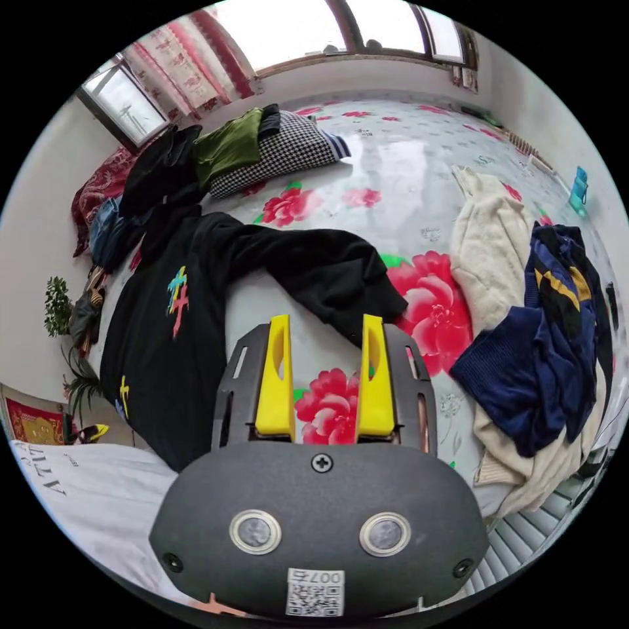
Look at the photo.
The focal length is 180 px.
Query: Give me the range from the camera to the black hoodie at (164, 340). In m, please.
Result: 0.367
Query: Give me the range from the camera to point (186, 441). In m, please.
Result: 0.280
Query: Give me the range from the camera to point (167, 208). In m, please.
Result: 0.499
